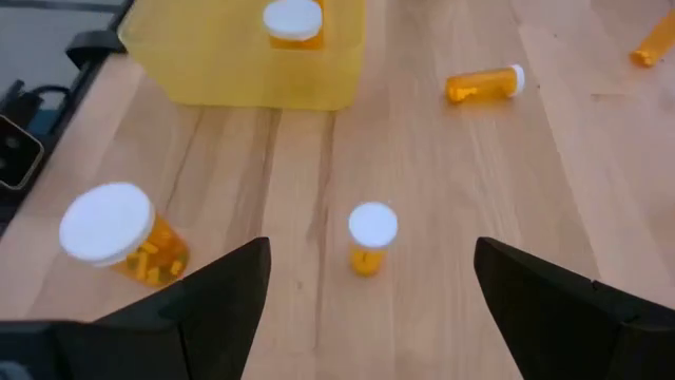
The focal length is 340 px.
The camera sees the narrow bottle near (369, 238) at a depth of 0.177 meters.
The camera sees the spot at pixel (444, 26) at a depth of 0.362 meters.
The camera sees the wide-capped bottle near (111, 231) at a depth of 0.174 meters.
